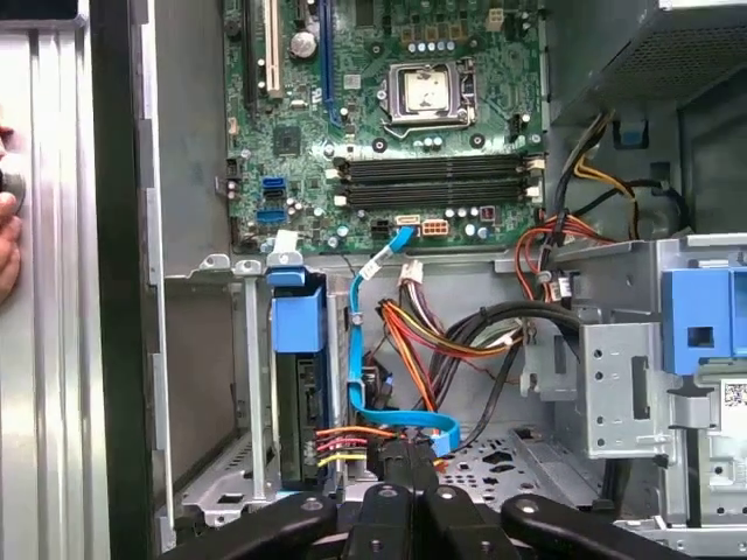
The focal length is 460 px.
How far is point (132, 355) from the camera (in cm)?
21.2
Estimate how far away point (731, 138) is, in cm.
31.0
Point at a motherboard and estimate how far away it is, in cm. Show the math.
Location: (385, 116)
Opposite edges: (228, 126), (542, 126)
Size in the image = 542 - 228 = 314 px
Real size ≈ 25.1 cm
Depth = focal length × real size / size in the image = 460 × 25.1 / 314 = 36.8 cm
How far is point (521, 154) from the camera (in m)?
0.352
